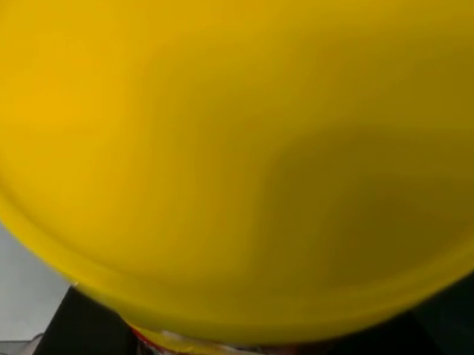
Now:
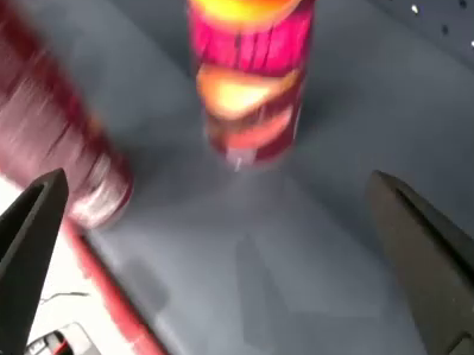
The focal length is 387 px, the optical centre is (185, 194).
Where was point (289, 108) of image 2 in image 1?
moved
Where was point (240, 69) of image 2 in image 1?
moved
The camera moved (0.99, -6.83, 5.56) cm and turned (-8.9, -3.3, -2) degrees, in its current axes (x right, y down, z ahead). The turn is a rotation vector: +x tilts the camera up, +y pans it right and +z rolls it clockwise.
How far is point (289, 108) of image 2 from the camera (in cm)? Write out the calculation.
In image 1: it moved, so can't triangulate
Estimated depth ~ 22.7 cm
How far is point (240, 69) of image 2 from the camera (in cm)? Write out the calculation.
In image 1: it moved, so can't triangulate
Estimated depth ~ 18.9 cm
